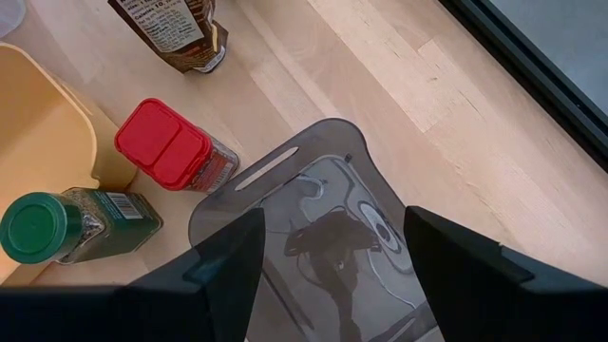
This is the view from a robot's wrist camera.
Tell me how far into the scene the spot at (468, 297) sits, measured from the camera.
7.1 centimeters
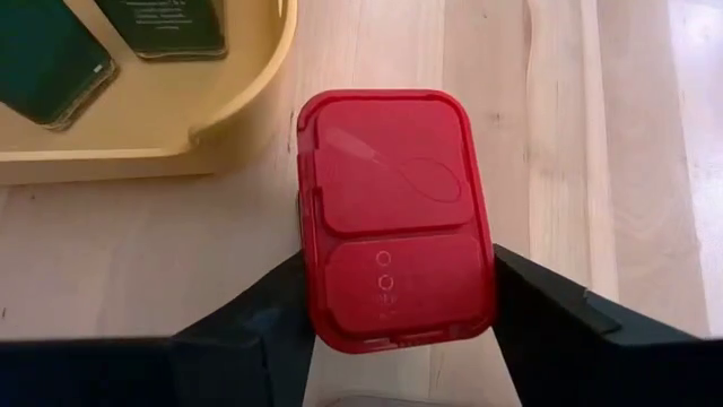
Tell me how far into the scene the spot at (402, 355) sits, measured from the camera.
16.1 centimeters
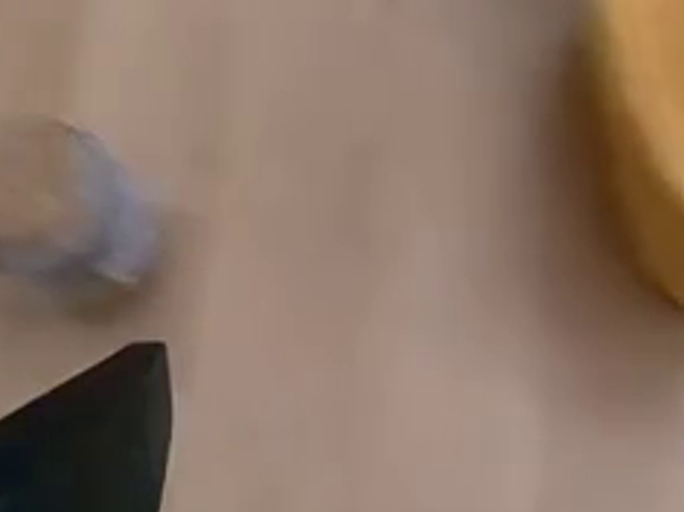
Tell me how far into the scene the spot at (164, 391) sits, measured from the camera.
10.0 centimeters
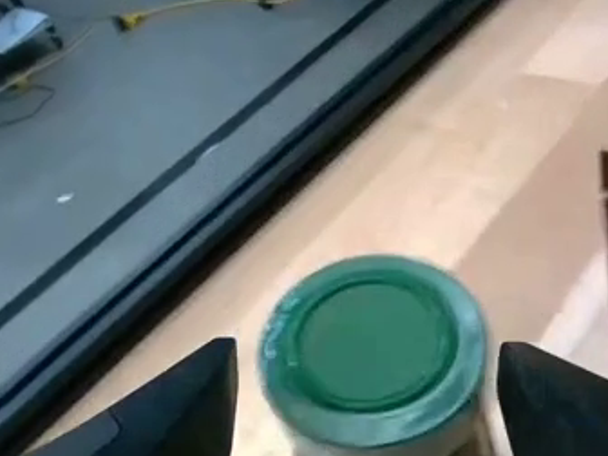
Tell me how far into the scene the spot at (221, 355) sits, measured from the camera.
9.4 centimeters
